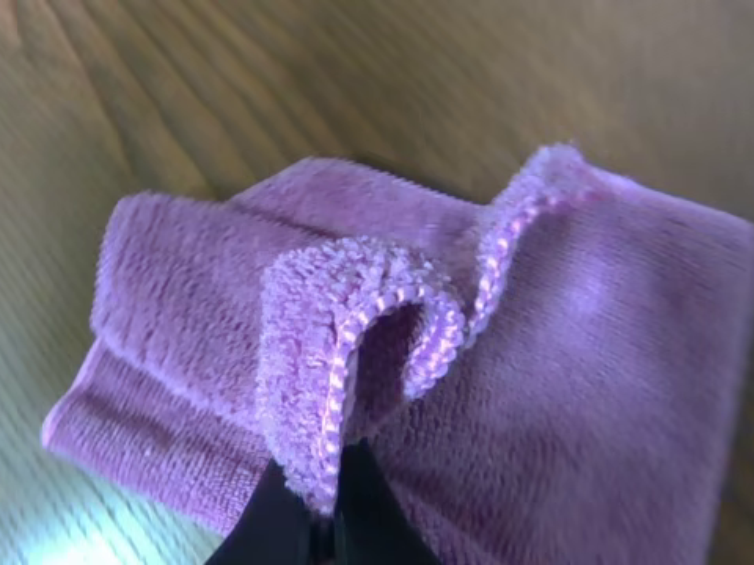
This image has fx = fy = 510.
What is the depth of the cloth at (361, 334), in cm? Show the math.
True span: about 19.9 cm
Endpoints: (96, 298), (739, 387)
Span in the image = sqrt((739 - 96)^2 + (387 - 298)^2) = 649 px
Depth = focal length * true span / span in the image = 510 * 19.9 / 649 = 15.6 cm
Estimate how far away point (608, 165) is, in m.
0.17
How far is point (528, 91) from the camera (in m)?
0.18
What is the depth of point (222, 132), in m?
0.19
